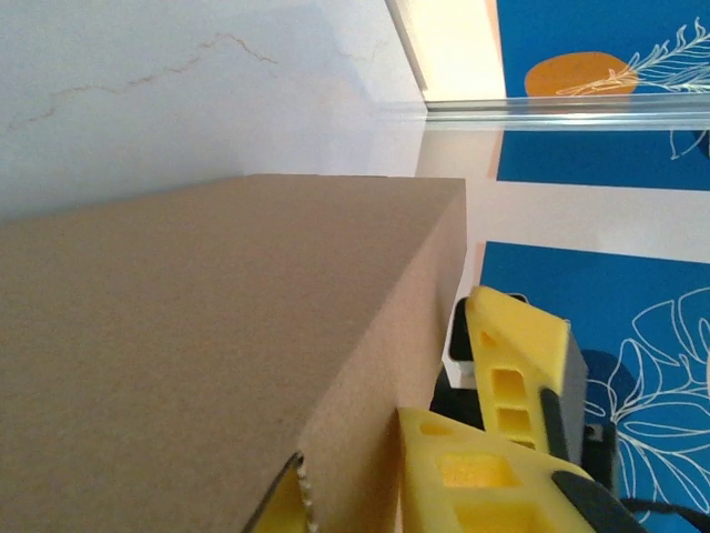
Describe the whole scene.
A brown cardboard box fills much of the view, with yellow gripper fingers at its edge. Behind it is a white surface with thin brownish vein-like lines. On the right are blue panels decorated with white line drawings of plants and an orange oval shape.
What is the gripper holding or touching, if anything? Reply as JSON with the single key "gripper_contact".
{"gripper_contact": "brown cardboard box"}
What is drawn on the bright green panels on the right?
The panels are blue, with white plant drawings.
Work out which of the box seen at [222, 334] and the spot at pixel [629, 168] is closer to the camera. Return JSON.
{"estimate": "box seen at [222, 334]"}
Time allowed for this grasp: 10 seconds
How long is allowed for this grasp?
The grasp is allowed 10 seconds.
